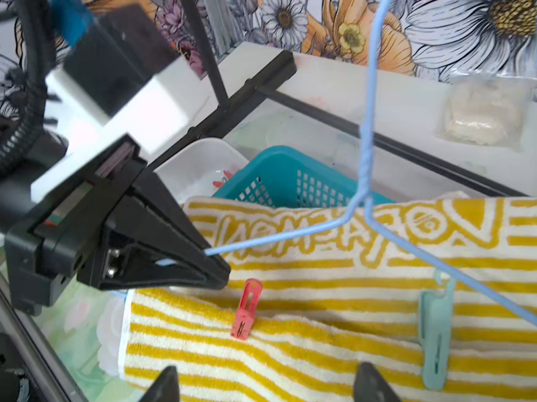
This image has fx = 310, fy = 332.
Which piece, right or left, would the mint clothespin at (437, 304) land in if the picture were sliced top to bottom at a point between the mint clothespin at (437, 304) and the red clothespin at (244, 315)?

right

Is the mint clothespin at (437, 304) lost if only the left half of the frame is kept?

yes

